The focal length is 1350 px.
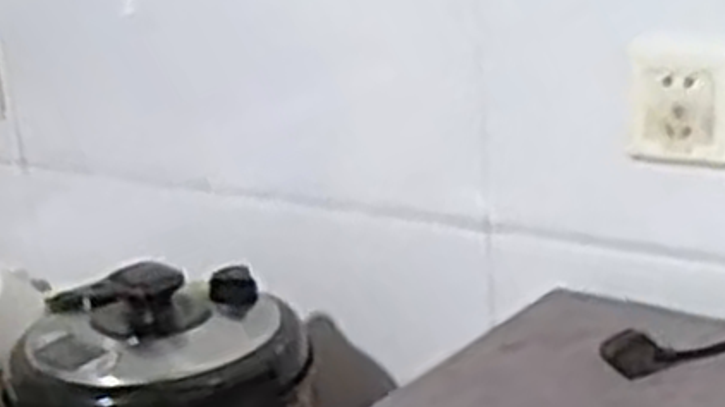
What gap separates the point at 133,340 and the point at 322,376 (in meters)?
0.159

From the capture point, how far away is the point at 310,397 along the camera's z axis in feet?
3.545

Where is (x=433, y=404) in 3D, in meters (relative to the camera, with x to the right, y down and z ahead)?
(0.048, 0.135, 0.905)

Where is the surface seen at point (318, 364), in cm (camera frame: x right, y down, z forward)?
(-3.6, 13.4, 111.7)

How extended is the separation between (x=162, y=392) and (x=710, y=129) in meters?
0.462

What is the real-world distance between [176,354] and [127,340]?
46mm

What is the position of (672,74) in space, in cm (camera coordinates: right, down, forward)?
(22.6, -9.3, 100.3)

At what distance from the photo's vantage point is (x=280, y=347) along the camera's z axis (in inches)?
43.95

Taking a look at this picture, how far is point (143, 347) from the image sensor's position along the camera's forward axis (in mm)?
1103

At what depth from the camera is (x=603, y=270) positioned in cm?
112.8

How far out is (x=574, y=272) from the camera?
3.739 ft

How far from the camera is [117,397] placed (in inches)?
41.63

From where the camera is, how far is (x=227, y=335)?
3.680 feet

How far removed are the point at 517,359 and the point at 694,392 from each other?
5.02 inches

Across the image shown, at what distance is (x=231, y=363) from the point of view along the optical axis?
1092mm

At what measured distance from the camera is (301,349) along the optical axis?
1.127m

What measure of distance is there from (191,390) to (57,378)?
110mm

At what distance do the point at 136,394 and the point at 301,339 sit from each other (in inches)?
6.06
